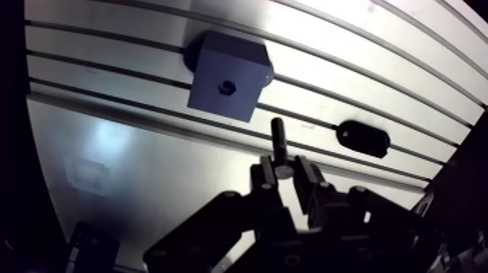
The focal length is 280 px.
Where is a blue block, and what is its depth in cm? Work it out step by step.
Location: (234, 68)
Edges: (196, 68), (264, 85)
Apparent size = sqrt((264 - 196)^2 + (85 - 68)^2) = 70 px
Physical size: about 7.5 cm
Distance from the camera = focal length * physical size / apparent size = 280 * 7.5 / 70 = 30.0 cm
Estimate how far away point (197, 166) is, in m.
0.452
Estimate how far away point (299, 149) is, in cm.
43.7
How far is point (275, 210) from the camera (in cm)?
11.1
